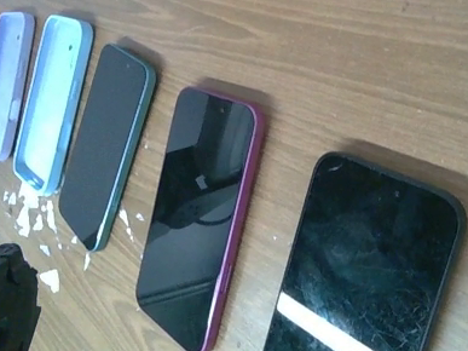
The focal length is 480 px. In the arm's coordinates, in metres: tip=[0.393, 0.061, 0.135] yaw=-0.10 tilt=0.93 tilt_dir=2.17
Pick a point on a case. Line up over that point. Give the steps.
Case: at (65, 42)
Spot straight below the gripper: (451, 237)
Offset right in the image ≈ -0.321 m
Offset up in the image ≈ 0.153 m
Image right, in the arm's axes = (cos(yaw), sin(yaw)) = (cos(-0.10), sin(-0.10)) = (0.995, -0.100)
Image up, in the arm's axes = (-sin(yaw), cos(yaw)) = (0.100, 0.995)
Move = offset right · image right + offset up · image up = -0.321 · (0.995, -0.100) + 0.153 · (0.100, 0.995) = (-0.304, 0.184) m
Target = tip + move = (0.393, 0.061) + (-0.304, 0.184) = (0.089, 0.245) m
Distance to move = √((-0.304)² + 0.184²) = 0.355 m
Lined up before the move (within 0.02 m)? 0.355 ≥ 0.02, so no
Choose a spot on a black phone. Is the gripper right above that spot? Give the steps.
Black phone: at (125, 79)
Spot straight below the gripper: (451, 237)
Offset right in the image ≈ -0.217 m
Offset up in the image ≈ 0.100 m
Image right, in the arm's axes = (cos(yaw), sin(yaw)) = (cos(-0.10), sin(-0.10)) = (0.995, -0.100)
Image up, in the arm's axes = (-sin(yaw), cos(yaw)) = (0.100, 0.995)
Move = offset right · image right + offset up · image up = -0.217 · (0.995, -0.100) + 0.100 · (0.100, 0.995) = (-0.206, 0.121) m
Target = tip + move = (0.393, 0.061) + (-0.206, 0.121) = (0.187, 0.182) m
Distance to move = √((-0.206)² + 0.121²) = 0.239 m
Lined up (within 0.02 m)? 0.239 ≥ 0.02, so no
